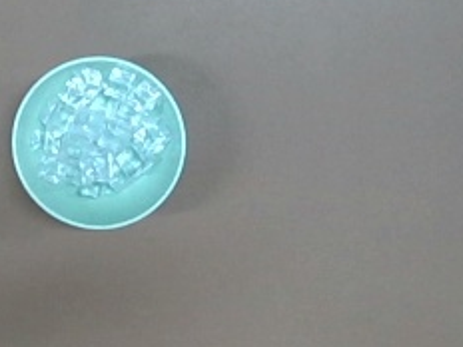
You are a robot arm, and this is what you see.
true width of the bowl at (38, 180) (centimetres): 13.6
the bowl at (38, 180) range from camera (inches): 24.3
